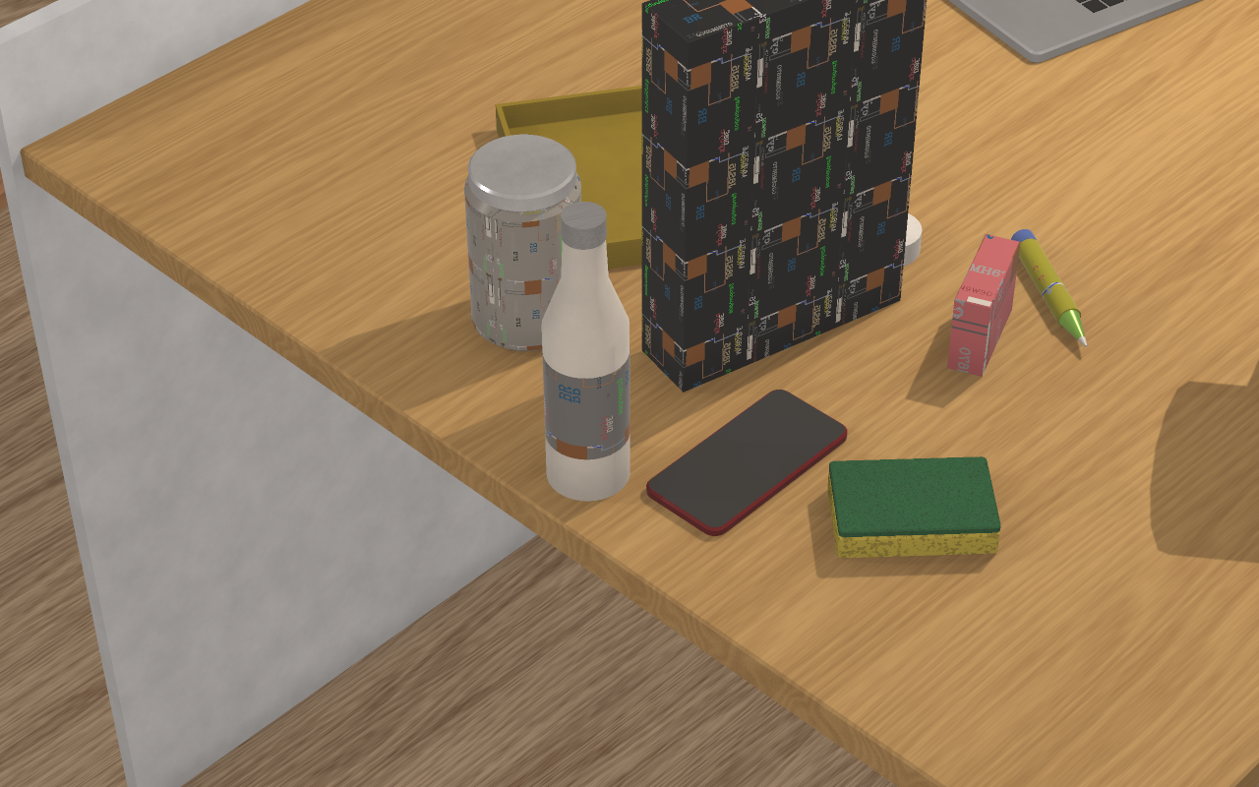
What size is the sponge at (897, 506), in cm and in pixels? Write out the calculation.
Real size ≈ 11.4 cm
Edge pixels: (830, 509), (995, 504)
Apparent size = √((995 − 830)² + (509 − 504)²) = 165 px
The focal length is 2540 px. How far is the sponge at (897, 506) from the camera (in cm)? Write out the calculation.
Depth = focal length × real size / apparent size = 2540 × 11.4 / 165 = 175.5 cm
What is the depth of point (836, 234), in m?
1.874
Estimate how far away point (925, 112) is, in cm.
215.1
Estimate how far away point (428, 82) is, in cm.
218.7
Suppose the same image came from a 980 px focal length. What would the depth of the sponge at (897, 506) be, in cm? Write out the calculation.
Depth = focal length × real size / apparent size = 980 × 11.4 / 165 = 67.7 cm
